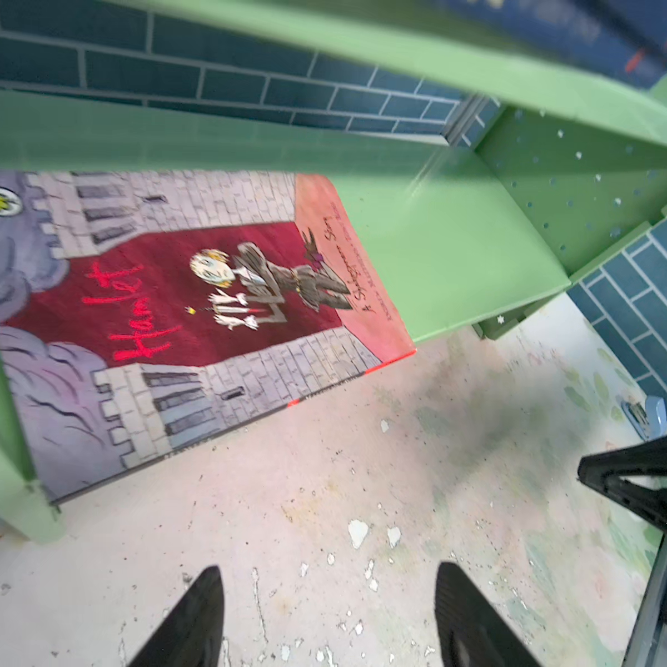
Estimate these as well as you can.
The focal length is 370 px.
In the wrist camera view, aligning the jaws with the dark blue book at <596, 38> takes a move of 6.8 centimeters to the right and 11.4 centimeters up.
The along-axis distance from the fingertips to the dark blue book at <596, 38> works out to 5.5 centimeters.
